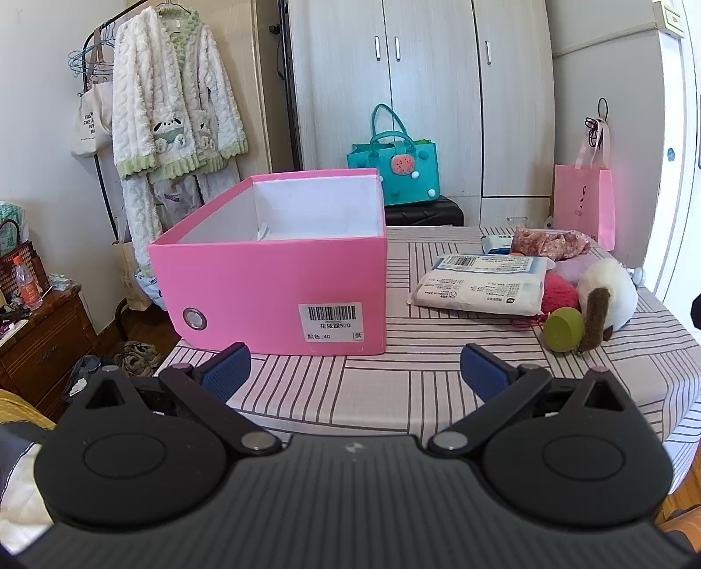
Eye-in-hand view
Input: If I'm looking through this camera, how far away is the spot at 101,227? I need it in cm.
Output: Close to 119.8 centimeters.
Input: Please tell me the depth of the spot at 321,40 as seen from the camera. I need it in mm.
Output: Estimated at 988 millimeters.
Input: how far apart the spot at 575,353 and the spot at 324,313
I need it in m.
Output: About 0.235 meters.
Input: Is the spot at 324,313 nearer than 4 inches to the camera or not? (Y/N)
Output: N
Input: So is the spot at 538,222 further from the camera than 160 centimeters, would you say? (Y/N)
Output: N
